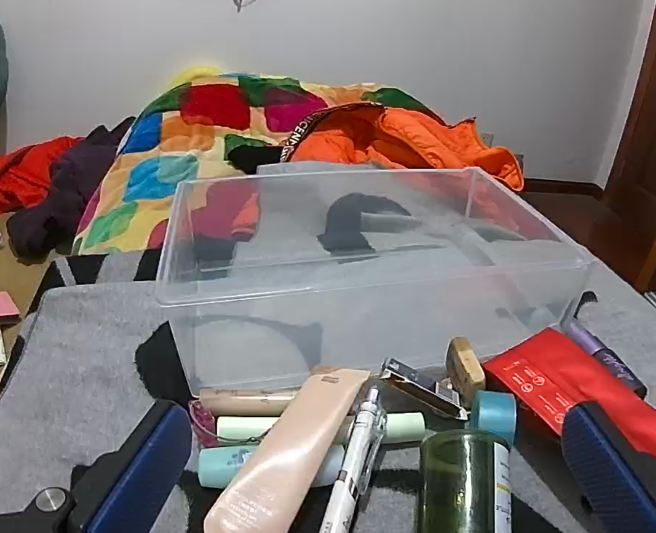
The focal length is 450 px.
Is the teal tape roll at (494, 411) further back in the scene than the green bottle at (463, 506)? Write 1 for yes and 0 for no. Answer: 1
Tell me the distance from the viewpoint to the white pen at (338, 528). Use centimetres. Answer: 16.2
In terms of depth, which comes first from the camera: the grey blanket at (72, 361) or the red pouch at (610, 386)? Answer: red pouch
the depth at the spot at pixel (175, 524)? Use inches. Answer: 6.8
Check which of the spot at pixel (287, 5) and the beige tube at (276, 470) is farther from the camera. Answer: spot at pixel (287, 5)
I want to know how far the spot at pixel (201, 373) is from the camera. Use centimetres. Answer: 23.6
